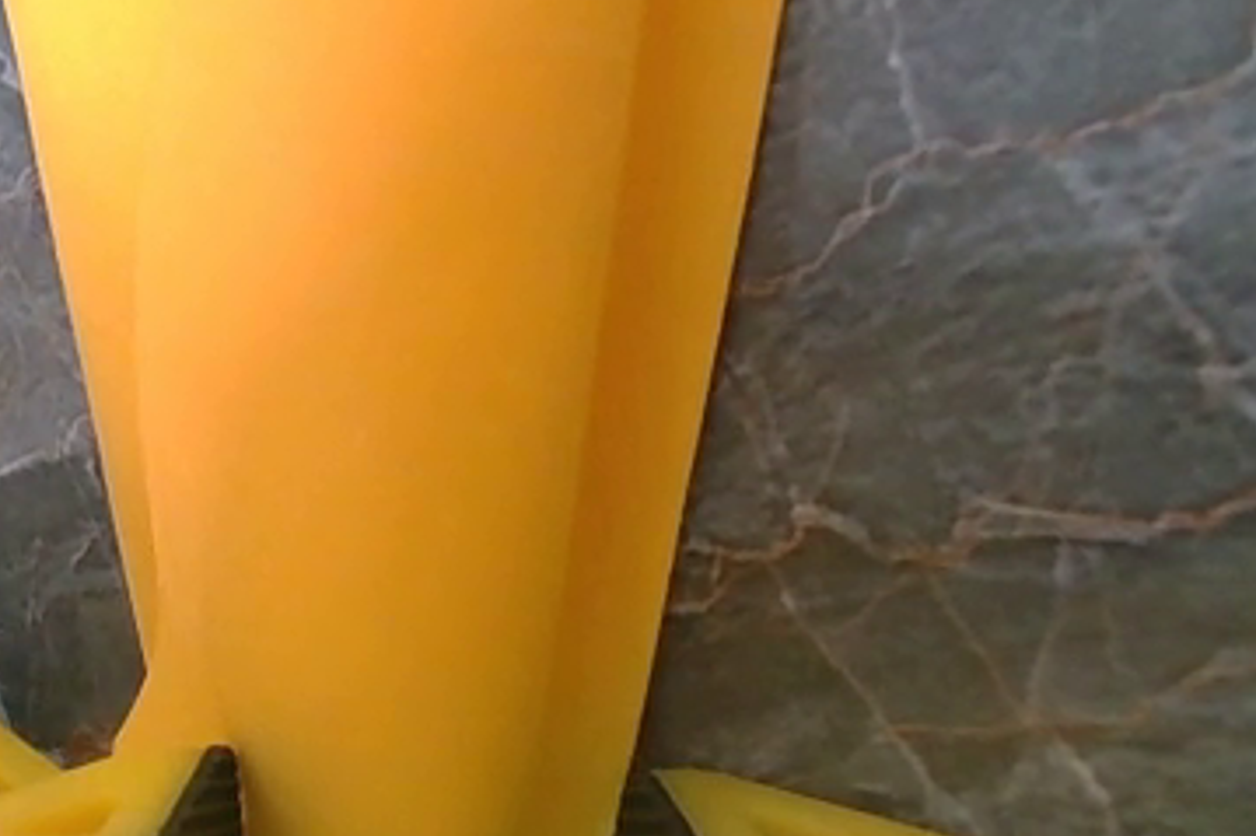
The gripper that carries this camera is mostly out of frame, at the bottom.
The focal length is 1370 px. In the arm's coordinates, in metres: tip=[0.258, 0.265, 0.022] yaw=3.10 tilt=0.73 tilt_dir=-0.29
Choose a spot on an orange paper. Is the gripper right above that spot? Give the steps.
Orange paper: pixel (425, 169)
Spot straight below the gripper: (443, 810)
Offset right in the image ≈ 0.000 m
Offset up in the image ≈ 0.045 m
Image right, in the arm's axes = (cos(yaw), sin(yaw)) = (cos(3.10), sin(3.10)) = (-0.999, 0.042)
Image up, in the arm's axes = (-sin(yaw), cos(yaw)) = (-0.042, -0.999)
Move = offset right × image right + offset up × image up = 0.000 × (-0.999, 0.042) + 0.045 × (-0.042, -0.999) = (-0.002, -0.045) m
New position = tip + move = (0.258, 0.265) + (-0.002, -0.045) = (0.256, 0.220) m
Length of the move = √((-0.002)² + (-0.045)²) = 0.045 m
Lined up (within 0.02 m)? 0.045 ≥ 0.02, so no
